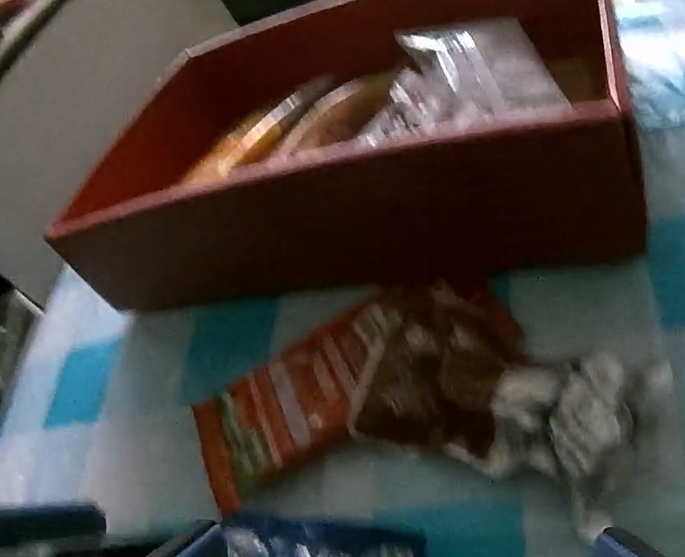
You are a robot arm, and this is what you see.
Is the separation between the red box at 381,205 and the camera under 0.1 meters? Yes or no?
No

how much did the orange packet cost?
Can't tell from a photo.

Taking depth into account, what's the distance between the red box at 381,205 and the spot at 73,77?
0.547 meters

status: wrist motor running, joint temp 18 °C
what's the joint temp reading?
The joint temp is 18 °C.

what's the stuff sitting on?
It's on a blue and white checked surface that looks like a tablecloth.

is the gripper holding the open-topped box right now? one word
No

